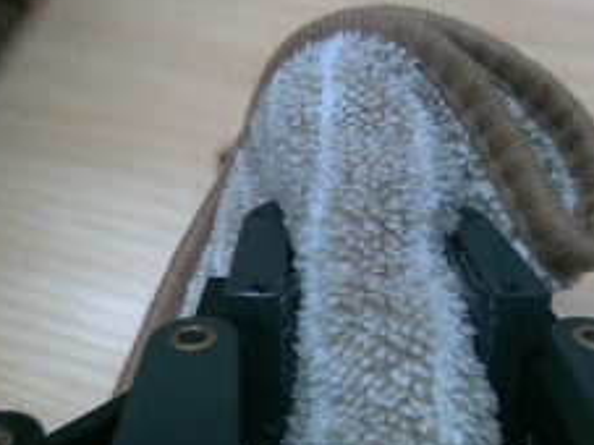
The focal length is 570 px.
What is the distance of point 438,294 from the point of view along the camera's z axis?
7.9 cm

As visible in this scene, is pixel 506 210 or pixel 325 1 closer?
pixel 506 210

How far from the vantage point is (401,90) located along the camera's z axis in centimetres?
9.4

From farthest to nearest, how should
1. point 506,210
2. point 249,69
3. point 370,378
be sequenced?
point 249,69, point 506,210, point 370,378

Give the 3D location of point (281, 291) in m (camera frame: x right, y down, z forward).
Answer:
(-0.002, 0.009, 0.075)

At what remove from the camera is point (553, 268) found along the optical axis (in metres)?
0.104

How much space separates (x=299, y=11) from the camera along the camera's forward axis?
204mm

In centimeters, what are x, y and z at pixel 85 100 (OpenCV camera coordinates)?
(-7.0, -4.0, 18.9)

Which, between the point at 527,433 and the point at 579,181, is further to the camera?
the point at 579,181

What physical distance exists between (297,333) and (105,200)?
0.358 feet

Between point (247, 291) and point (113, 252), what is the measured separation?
98 mm

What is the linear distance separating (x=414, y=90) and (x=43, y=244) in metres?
0.119

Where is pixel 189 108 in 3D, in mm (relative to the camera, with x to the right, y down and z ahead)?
(-35, -37, 185)

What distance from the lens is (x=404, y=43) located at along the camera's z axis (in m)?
0.098

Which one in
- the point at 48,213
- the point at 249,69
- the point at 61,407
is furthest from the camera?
the point at 249,69

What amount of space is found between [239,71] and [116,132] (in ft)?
0.148

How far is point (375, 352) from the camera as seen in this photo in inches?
2.92

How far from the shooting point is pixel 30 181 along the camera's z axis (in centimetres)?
17.5

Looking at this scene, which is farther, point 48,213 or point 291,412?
point 48,213

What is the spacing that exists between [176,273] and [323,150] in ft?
0.226

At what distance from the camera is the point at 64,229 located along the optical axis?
16.6 cm

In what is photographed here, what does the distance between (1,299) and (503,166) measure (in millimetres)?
134

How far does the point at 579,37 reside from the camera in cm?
19.2
